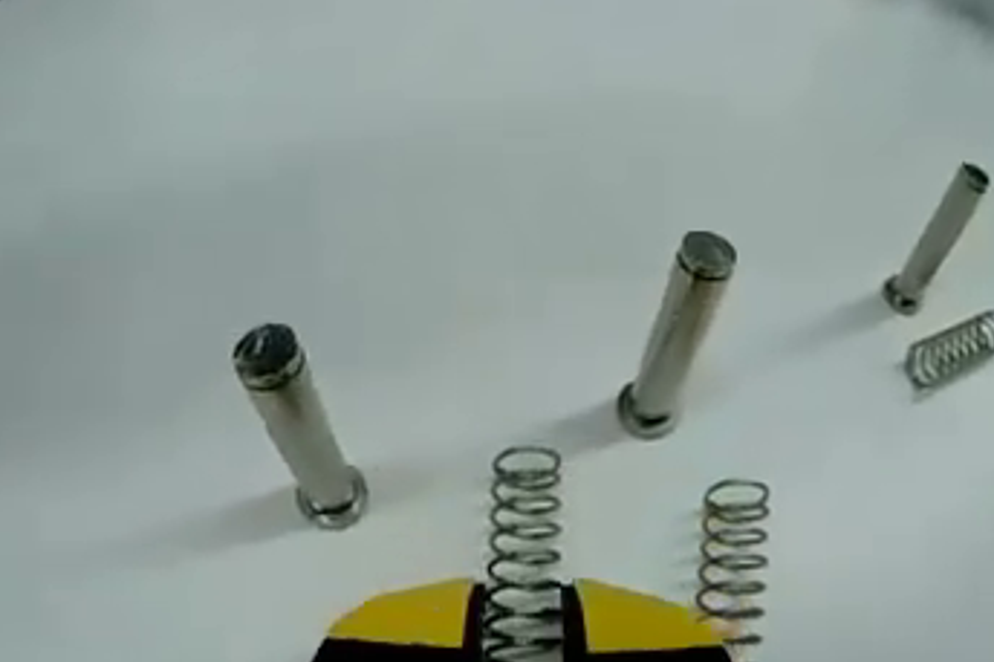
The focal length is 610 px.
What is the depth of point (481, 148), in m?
0.233
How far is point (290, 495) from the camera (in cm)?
13.4
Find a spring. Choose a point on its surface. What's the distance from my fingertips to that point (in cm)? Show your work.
Where the fingertips would meet: pixel (552, 591), depth ≈ 11.6 cm
Spring: pixel (524, 533), depth ≈ 13.3 cm
Ahead = object depth − fingertip depth = 13.3 − 11.6 = 1.7 cm
Right of the fingertips ≈ -0.6 cm
Down from the fingertips ≈ -0.7 cm
Total distance = √(ahead² + right² + down²) = √(1.7² + (-0.6)² + (-0.7)²) = 1.9 cm
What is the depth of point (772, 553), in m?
0.132
